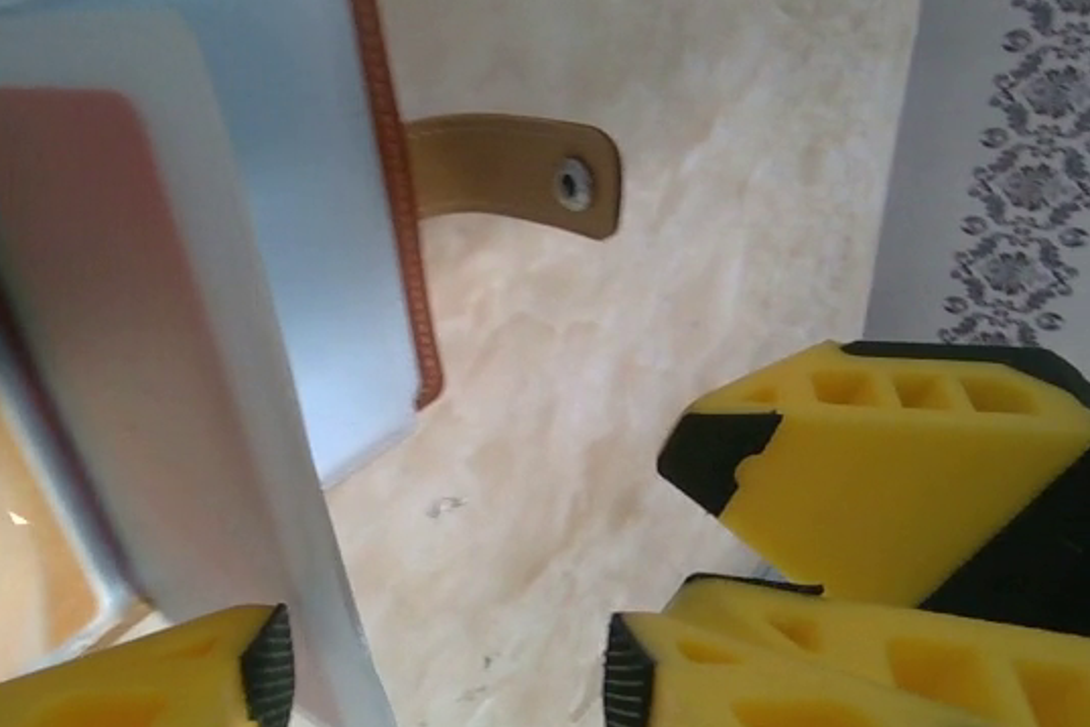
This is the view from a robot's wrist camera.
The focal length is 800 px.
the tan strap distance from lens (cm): 15
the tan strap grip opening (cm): 2
